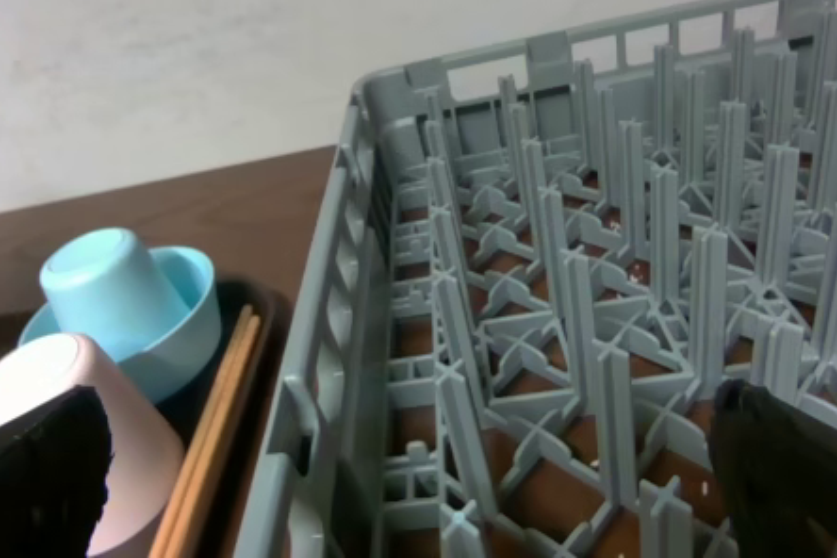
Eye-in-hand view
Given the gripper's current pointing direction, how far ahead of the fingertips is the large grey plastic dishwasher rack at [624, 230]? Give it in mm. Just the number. 270
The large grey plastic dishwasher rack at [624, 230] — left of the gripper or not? no
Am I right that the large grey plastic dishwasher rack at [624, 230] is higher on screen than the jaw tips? yes
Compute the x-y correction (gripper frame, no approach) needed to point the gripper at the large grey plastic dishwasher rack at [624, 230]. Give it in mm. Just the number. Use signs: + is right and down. 140, 94
